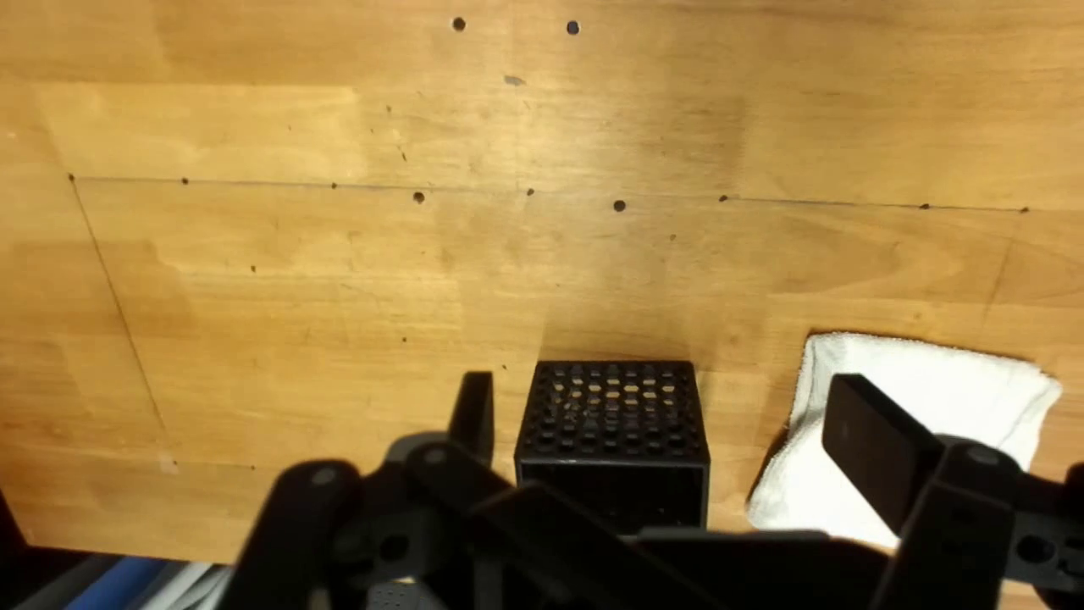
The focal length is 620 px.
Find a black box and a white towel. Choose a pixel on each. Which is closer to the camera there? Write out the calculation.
Black box: pixel (611, 443), depth ~ 44.4 cm
White towel: pixel (980, 396), depth ~ 50.6 cm
Comparison: 44.4 < 50.6
Closer to the camera: black box
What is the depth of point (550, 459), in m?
0.432
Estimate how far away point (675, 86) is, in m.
0.444
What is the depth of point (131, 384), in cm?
63.1
